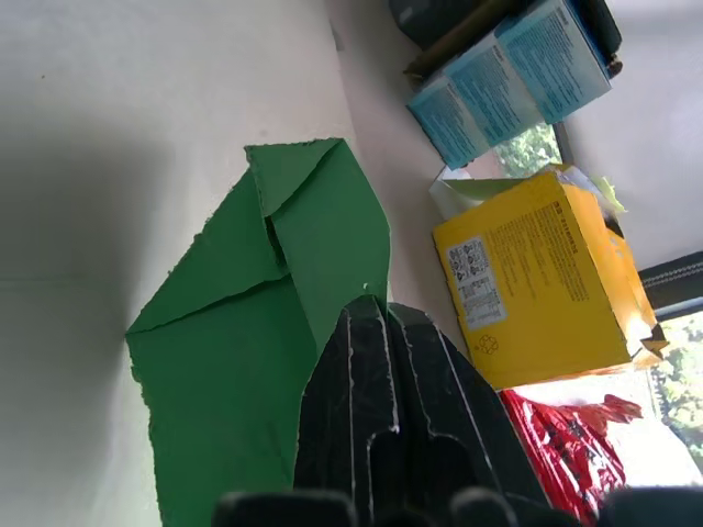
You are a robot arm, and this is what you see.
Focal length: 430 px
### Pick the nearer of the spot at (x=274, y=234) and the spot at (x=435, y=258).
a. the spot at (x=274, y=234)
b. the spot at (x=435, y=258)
a

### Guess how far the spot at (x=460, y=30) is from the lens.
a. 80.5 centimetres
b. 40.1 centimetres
b

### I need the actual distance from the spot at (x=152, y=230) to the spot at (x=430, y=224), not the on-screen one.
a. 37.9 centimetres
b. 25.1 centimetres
b

